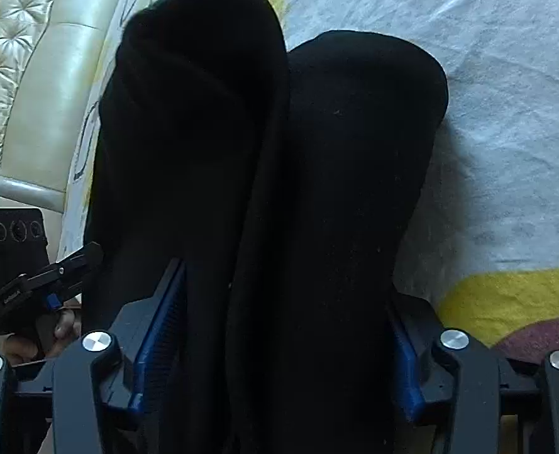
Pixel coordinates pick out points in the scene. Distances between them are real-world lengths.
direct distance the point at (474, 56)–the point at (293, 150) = 61 millimeters
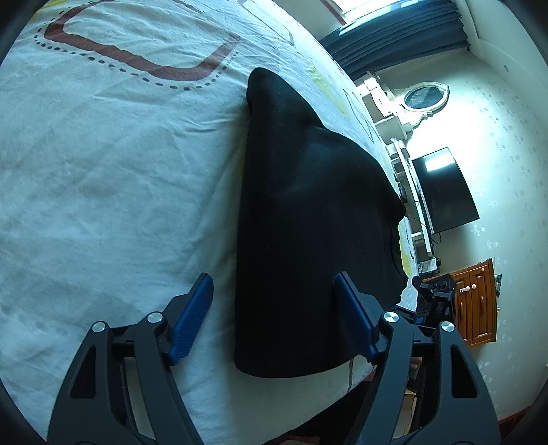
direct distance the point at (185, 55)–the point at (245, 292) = 212 millimeters
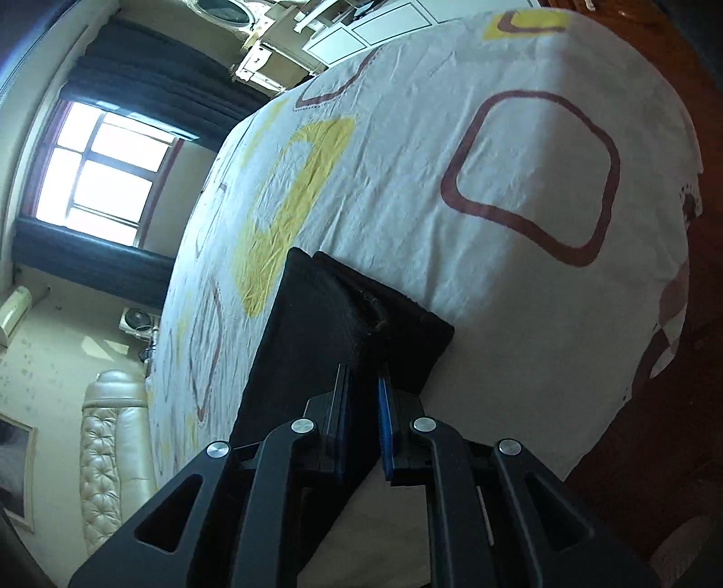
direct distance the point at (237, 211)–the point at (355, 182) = 311 millimeters
